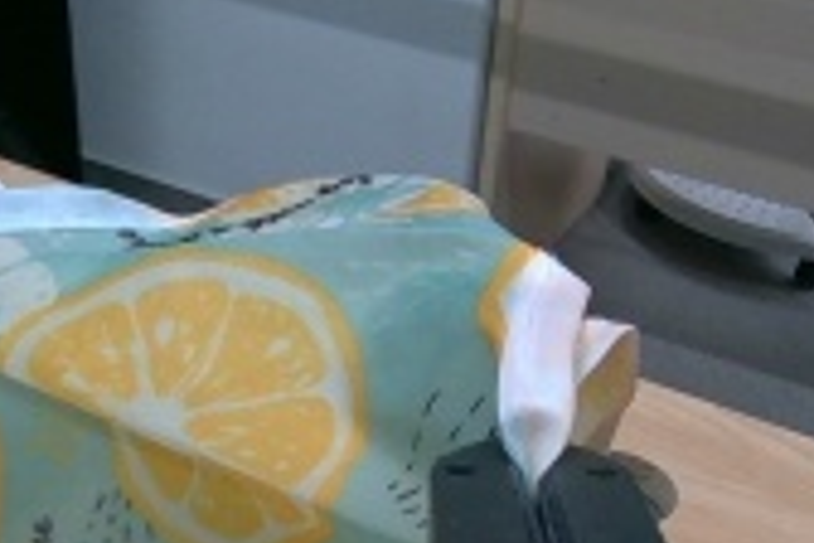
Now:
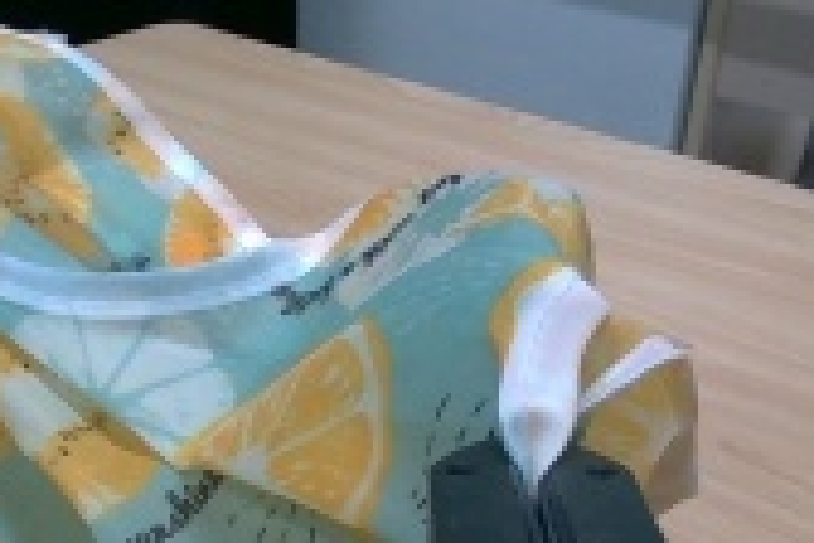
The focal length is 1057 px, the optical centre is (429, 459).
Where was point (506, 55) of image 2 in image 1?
[296, 84]
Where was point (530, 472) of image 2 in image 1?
moved
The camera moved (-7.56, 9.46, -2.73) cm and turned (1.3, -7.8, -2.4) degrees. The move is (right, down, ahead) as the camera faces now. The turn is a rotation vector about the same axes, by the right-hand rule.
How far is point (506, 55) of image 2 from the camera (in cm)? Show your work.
In image 1: (296, 84)
Lens distortion: small
Without the rotation = (296, 84) rotated by (-1.3, 7.8, 2.4) degrees = (456, 111)
Parallax in y = 111 - 55 = 56 px
Pixels from centre = 111 - 459 = -348 px
Depth = (focal length * move down - pixels from centre * move ahead) / parallax = (1057 * 9.46 - (-348) * (-2.73)) / 56 = (9999.22 - 950.04) / 56 = 9049.18 / 56 = 161.6 cm
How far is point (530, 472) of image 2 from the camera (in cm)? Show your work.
In image 1: it moved, so can't triangulate
Depth ~ 11.0 cm
